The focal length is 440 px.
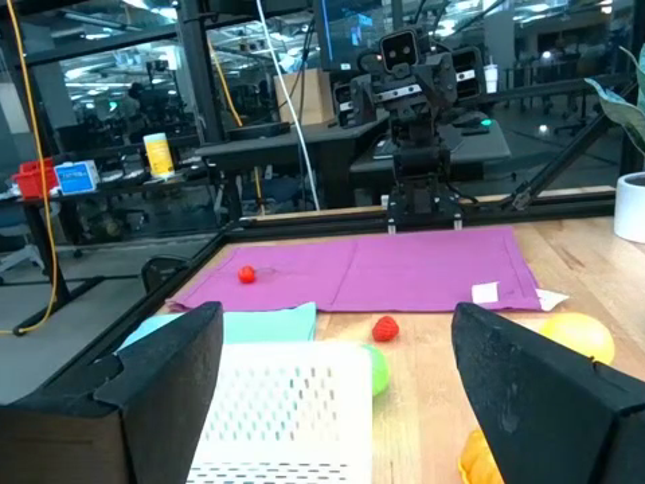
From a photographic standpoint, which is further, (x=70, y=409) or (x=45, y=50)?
(x=45, y=50)

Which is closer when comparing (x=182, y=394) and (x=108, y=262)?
(x=182, y=394)

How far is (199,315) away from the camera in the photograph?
9.2 cm

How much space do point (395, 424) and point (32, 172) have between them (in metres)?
2.558

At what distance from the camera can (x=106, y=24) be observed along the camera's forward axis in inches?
132.96

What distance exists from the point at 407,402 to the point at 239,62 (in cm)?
287.5

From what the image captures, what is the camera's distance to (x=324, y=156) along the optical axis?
1084mm

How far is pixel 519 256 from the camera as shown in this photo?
1.916 feet

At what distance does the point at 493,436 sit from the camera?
8.8 centimetres

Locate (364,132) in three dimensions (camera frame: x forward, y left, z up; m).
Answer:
(1.102, -0.105, 0.275)

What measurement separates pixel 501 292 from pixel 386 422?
0.776ft

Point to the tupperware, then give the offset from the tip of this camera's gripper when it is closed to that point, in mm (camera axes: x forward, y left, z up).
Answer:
(285, 405), offset (198, 31, -96)

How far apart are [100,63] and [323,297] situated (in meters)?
3.740

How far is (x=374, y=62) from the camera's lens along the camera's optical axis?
59.4 cm

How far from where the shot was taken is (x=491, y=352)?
3.48 inches

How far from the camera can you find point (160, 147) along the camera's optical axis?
2.137 meters

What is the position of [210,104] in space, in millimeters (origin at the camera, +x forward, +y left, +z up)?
(1181, 309, 377)

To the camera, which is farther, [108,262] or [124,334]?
[108,262]
